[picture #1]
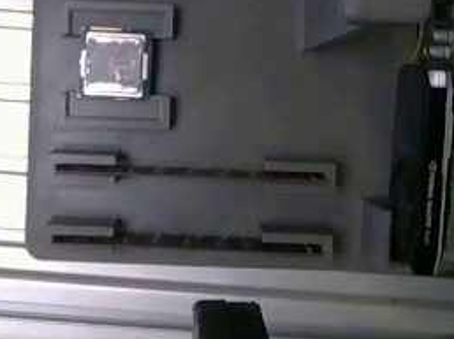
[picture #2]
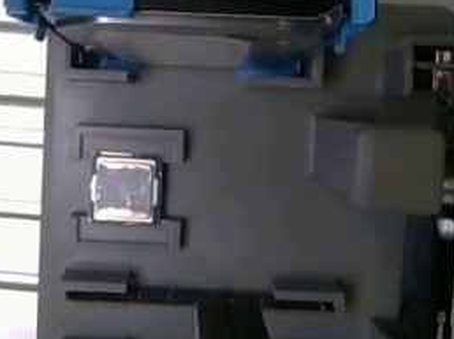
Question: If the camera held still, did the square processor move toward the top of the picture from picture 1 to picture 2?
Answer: no

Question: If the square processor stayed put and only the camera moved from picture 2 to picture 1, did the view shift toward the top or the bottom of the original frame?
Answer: the bottom

